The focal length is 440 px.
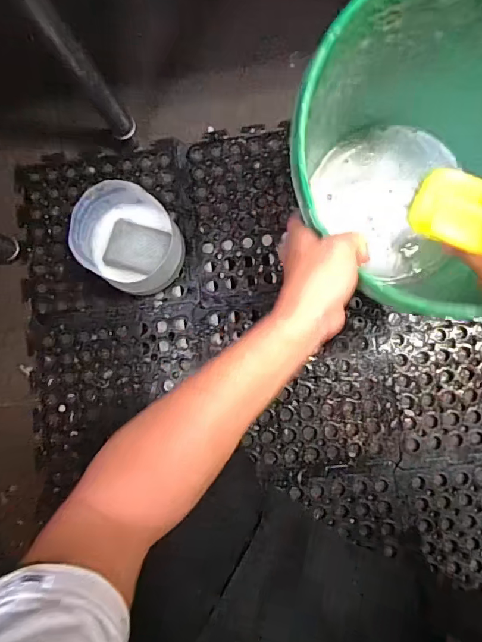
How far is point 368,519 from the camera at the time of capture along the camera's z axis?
0.695m

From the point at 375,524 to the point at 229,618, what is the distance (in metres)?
0.376

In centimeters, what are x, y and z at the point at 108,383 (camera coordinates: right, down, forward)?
(-22.3, 10.5, 73.7)

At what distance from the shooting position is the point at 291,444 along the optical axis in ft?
2.326

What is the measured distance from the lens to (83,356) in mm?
738

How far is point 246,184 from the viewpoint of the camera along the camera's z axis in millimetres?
757

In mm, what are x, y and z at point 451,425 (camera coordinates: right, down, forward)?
(335, 166, 700)

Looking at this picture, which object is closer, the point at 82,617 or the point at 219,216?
the point at 82,617

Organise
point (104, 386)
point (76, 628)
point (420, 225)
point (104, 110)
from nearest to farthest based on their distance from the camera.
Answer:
point (76, 628)
point (420, 225)
point (104, 110)
point (104, 386)

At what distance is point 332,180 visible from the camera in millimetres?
711

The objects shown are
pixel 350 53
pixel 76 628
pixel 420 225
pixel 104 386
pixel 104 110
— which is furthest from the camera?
pixel 104 386

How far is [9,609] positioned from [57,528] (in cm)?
6.7

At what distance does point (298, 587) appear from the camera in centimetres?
43.2

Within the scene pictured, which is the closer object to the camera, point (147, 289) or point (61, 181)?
point (147, 289)

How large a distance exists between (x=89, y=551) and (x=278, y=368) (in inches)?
7.53

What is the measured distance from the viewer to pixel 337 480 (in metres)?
0.702

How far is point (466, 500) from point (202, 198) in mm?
651

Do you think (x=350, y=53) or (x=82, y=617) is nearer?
(x=82, y=617)

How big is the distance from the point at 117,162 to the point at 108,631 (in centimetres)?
70.4

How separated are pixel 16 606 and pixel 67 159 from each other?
71.5cm

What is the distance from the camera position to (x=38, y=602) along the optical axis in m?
0.253

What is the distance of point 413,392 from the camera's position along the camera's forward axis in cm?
70.7

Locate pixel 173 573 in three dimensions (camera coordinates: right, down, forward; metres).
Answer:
(-0.060, 0.224, 0.388)
